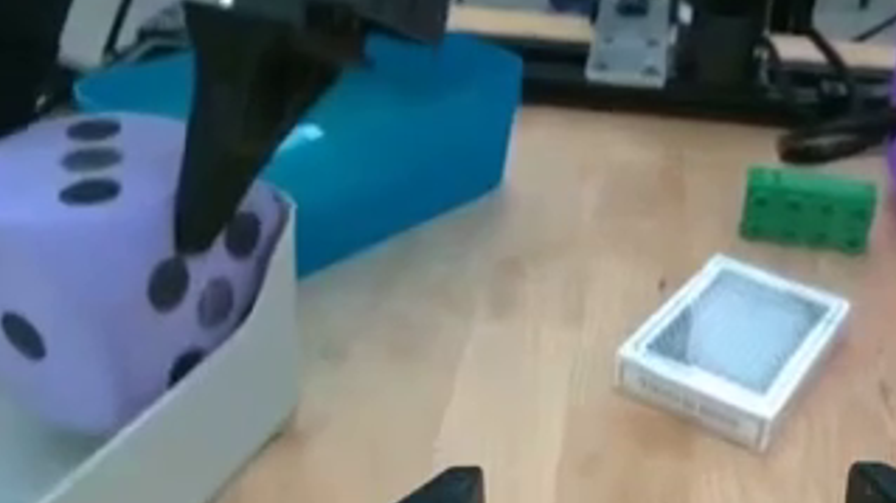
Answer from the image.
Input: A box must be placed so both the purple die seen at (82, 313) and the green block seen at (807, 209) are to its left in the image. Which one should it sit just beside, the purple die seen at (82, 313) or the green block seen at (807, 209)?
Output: the green block
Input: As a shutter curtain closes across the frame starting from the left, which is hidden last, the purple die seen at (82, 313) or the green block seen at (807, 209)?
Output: the green block
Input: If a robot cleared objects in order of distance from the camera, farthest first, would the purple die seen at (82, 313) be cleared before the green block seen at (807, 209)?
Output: no
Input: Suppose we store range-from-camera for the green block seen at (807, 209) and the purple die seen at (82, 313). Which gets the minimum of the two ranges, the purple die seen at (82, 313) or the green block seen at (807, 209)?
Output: the purple die
